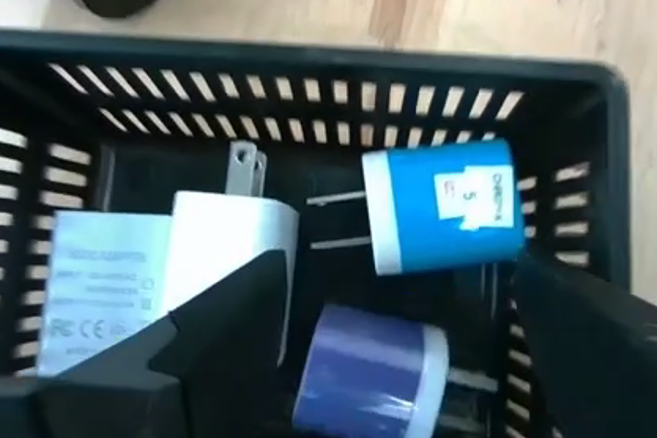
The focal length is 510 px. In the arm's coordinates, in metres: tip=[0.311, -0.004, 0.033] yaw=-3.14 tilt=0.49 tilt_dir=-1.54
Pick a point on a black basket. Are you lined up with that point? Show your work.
Black basket: at (590, 128)
Where the gripper would land: (399, 266)
Gap right in the image ≈ 0.042 m
Gap up in the image ≈ 0.031 m
Image right, in the arm's axes = (cos(yaw), sin(yaw)) = (cos(-3.14), sin(-3.14)) = (-1.000, -0.002)
Image up, in the arm's axes = (-sin(yaw), cos(yaw)) = (0.002, -1.000)
Move = gap right × image right + gap up × image up = 0.042 × (-1.000, -0.002) + 0.031 × (0.002, -1.000) = (-0.042, -0.031) m
Goal = tip + move = (0.311, -0.004) + (-0.042, -0.031) = (0.269, -0.035) m
Length of the move = √((-0.042)² + (-0.031)²) = 0.052 m
Lined up (within 0.02 m)? 0.052 ≥ 0.02, so no
